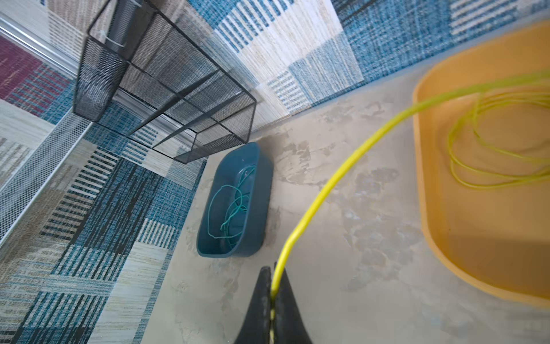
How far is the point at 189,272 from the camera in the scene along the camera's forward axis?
51.8 cm

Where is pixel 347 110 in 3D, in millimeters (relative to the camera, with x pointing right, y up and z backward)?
(155, 113, -396)

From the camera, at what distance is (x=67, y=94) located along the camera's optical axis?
55.1 centimetres

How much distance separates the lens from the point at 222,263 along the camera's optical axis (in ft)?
1.465

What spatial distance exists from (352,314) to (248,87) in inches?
19.10

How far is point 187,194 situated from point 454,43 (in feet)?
2.701

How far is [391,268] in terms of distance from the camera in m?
0.240

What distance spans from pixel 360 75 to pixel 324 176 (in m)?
0.223

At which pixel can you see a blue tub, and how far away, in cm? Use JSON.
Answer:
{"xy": [235, 202], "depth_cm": 49.7}

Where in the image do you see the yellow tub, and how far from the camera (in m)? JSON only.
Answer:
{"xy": [476, 238], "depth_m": 0.202}

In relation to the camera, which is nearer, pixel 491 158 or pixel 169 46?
pixel 491 158

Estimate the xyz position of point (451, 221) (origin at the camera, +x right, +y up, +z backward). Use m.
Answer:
(0.205, -0.055, -0.220)

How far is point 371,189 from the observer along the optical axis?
0.297m

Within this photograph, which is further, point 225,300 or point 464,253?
point 225,300

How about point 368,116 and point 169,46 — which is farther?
point 169,46

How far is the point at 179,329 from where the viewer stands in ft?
1.464

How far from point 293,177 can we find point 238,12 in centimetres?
31.7

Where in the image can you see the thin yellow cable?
(328,185)

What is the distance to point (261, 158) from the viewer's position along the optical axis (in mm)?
426

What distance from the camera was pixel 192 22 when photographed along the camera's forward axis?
0.397 meters
